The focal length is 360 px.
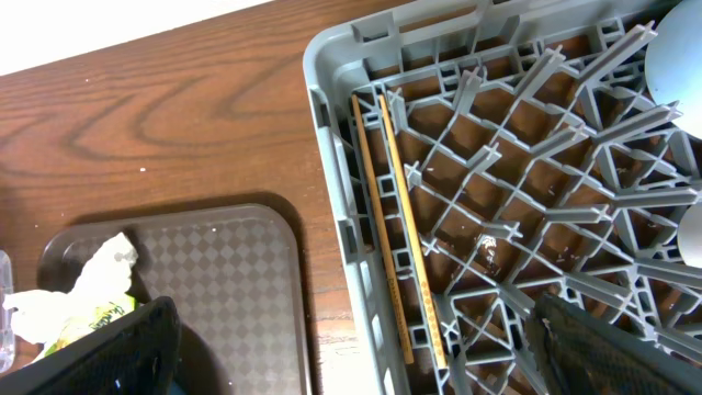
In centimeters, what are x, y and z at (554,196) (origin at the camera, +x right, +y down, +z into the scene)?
(17.6, 0.1, 30.2)

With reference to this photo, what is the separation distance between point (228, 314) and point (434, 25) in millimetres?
322

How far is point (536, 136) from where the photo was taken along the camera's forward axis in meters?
0.310

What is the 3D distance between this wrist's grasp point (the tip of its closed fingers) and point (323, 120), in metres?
0.185

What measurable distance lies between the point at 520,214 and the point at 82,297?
421mm

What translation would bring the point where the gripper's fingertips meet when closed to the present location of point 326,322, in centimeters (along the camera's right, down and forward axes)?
(-2.0, 8.5, 24.3)

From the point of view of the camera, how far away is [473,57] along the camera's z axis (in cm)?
31.0

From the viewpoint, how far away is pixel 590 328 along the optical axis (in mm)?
71

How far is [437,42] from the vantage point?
0.949 feet

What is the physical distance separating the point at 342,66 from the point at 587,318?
0.258m

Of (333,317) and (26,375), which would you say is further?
(333,317)

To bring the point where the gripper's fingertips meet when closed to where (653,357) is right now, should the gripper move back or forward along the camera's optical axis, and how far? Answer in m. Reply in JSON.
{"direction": "back", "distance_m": 0.036}

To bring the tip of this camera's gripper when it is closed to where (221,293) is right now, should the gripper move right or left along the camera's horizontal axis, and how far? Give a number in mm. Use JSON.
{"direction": "left", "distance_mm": 128}

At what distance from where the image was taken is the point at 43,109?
1.383ft

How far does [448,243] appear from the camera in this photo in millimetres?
317

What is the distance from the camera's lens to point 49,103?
16.55 inches

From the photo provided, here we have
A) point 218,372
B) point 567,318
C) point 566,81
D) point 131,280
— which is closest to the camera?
point 567,318

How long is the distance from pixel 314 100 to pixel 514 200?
19.0cm

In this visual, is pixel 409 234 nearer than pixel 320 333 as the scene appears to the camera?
Yes

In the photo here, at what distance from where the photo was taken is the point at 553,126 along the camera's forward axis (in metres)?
0.303

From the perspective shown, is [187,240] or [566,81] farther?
[187,240]

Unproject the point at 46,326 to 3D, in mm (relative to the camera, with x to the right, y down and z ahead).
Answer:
(-296, 128, 347)

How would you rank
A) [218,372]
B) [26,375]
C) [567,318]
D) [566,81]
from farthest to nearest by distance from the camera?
[218,372]
[566,81]
[567,318]
[26,375]

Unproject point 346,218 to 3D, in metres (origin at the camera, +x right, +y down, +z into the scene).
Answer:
(-0.001, 0.016, 0.243)

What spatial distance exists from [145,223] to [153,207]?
0.018 meters

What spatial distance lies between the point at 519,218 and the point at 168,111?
372 millimetres

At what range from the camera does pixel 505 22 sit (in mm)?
275
